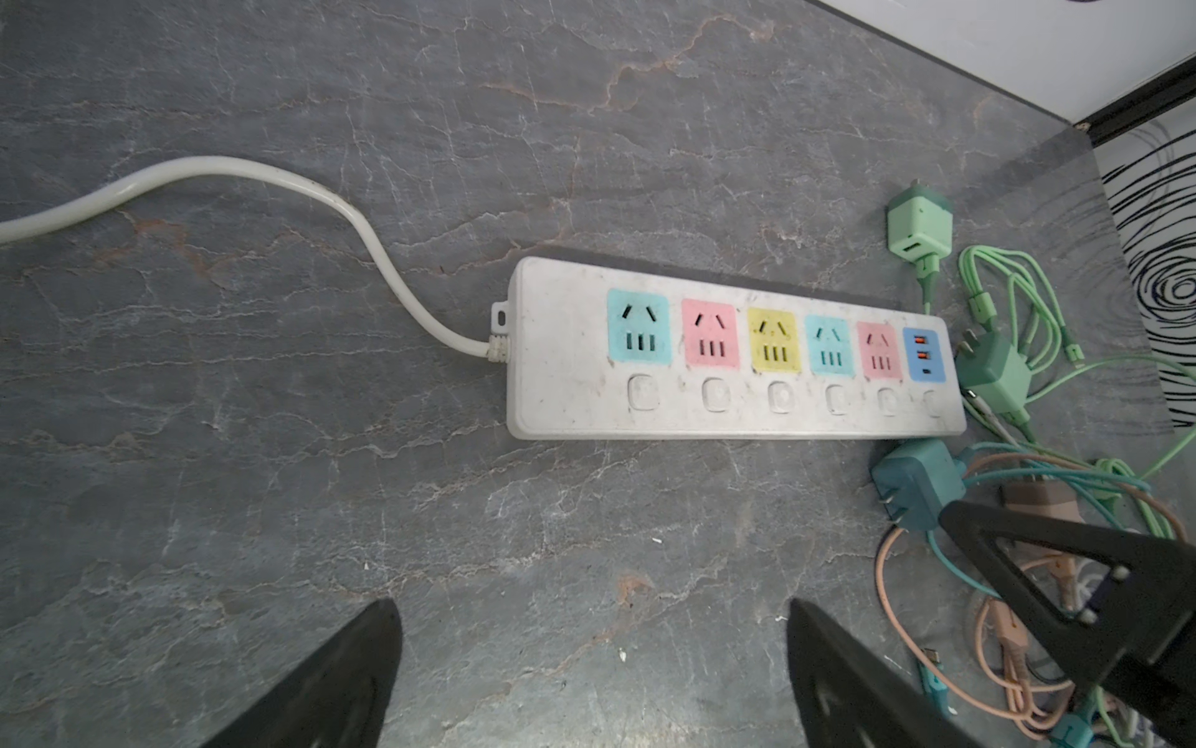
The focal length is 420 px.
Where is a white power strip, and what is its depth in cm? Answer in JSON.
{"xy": [641, 356], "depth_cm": 20.4}
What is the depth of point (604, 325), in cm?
20.1
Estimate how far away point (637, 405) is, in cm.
19.7
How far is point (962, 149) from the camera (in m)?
0.406
